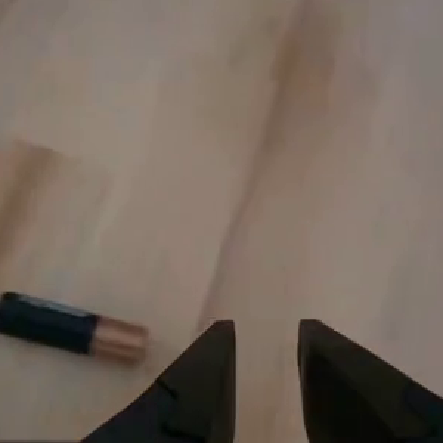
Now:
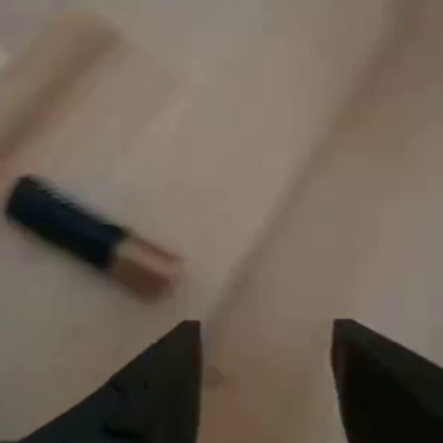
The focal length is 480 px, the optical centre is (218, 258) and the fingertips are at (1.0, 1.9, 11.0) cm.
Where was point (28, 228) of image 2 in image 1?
[15, 336]
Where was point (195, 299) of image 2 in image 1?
[165, 357]
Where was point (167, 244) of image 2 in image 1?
[133, 320]
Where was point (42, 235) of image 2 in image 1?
[27, 339]
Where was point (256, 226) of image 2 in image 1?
[202, 291]
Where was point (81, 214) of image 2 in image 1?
[58, 312]
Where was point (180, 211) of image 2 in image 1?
[138, 288]
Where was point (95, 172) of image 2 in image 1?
[60, 274]
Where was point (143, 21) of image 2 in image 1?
[70, 134]
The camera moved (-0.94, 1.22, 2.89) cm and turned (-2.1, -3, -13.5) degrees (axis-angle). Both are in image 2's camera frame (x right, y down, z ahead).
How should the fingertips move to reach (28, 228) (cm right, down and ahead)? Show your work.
Same point in image 1: (15, 336)
Lens distortion: small
Corrected for the turn = (15, 336) rotated by (2.1, 3, 13.5) degrees = (34, 271)
Disparity in y = 271 - 228 = 43 px
Pixels from centre = 271 - 258 = 13 px
Depth = (focal length * move down - pixels from centre * move ahead) / disparity = (480 * 1.22 - 13 * 2.89) / 43 = (585.6 - 37.57) / 43 = 548.03 / 43 = 12.7 cm
Right of the camera = (x - centre x) * depth / focal length = (28 - 218) * 12.7 / 480 = -5.0 cm
Down from the camera = (y - centre y) * depth / focal length = (228 - 258) * 12.7 / 480 = -0.8 cm
From the fingertips = (right, down, depth) - fingertips = (-5.0, -0.8, 12.7) - (1.0, 1.9, 11.0) = (-6.0, -2.7, 1.7) cm
Between the fingers? no
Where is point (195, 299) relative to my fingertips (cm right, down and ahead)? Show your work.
Same point in image 1: (165, 357)
Lens distortion: small
Corrected for the turn = (165, 357) rotated by (2.1, 3, 13.5) degrees = (171, 326)
Disparity in y = 326 - 299 = 27 px
Pixels from centre = 326 - 258 = 68 px
Depth = (focal length * move down - pixels from centre * move ahead) / disparity = (480 * 1.22 - 68 * 2.89) / 27 = (585.6 - 196.52) / 27 = 389.08 / 27 = 14.4 cm
Right of the camera = (x - centre x) * depth / focal length = (195 - 218) * 14.4 / 480 = -0.7 cm
Down from the camera = (y - centre y) * depth / focal length = (299 - 258) * 14.4 / 480 = 1.2 cm
From the fingertips = (right, down, depth) - fingertips = (-0.7, 1.2, 14.4) - (1.0, 1.9, 11.0) = (-1.7, -0.7, 3.4) cm
Between the fingers? no
